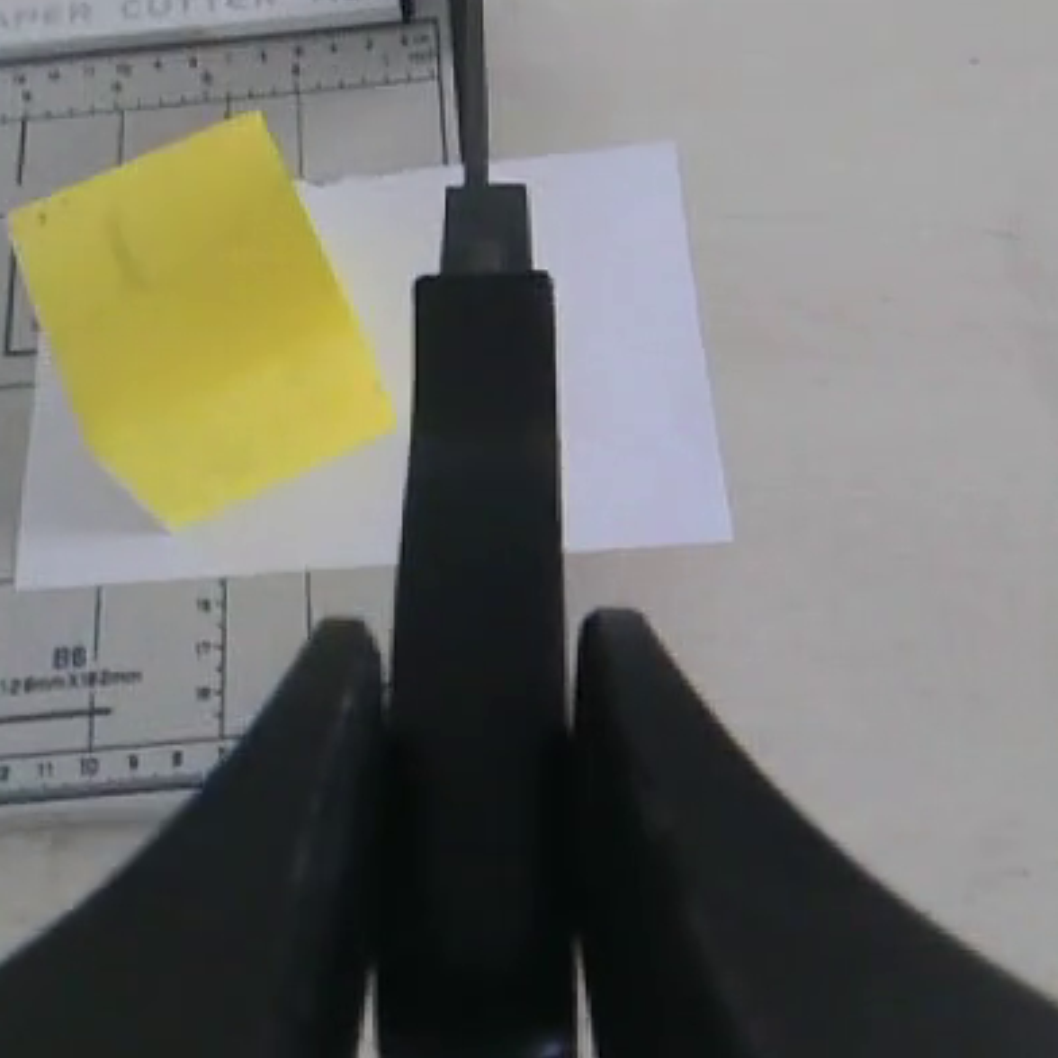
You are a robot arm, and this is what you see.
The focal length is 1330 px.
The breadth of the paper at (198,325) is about 2.3 in.
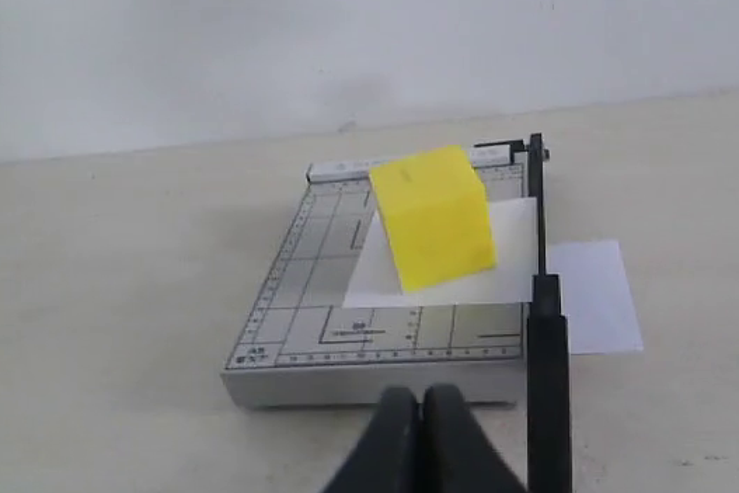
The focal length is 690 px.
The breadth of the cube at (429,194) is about 2.4 in.
